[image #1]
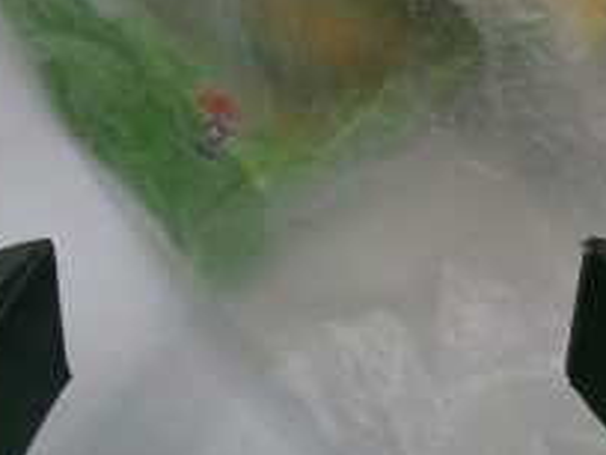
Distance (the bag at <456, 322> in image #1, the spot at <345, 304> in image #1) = 1.3in.
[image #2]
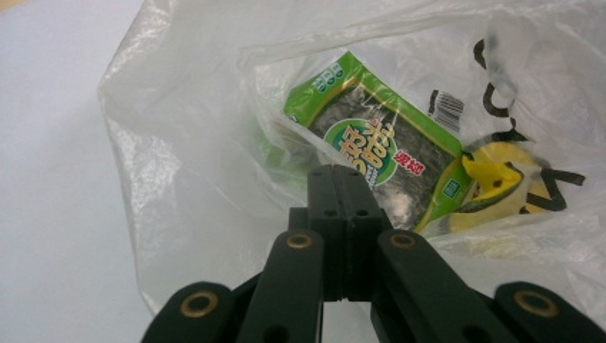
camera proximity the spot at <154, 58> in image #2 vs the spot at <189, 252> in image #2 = The spot at <189, 252> in image #2.
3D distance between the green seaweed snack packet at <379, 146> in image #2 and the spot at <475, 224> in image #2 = 2.9in.
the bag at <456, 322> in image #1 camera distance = 7.3in.
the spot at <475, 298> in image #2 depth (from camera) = 2.1in.
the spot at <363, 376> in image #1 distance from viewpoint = 6.7in.
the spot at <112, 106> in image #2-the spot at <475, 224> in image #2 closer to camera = The spot at <475, 224> in image #2.
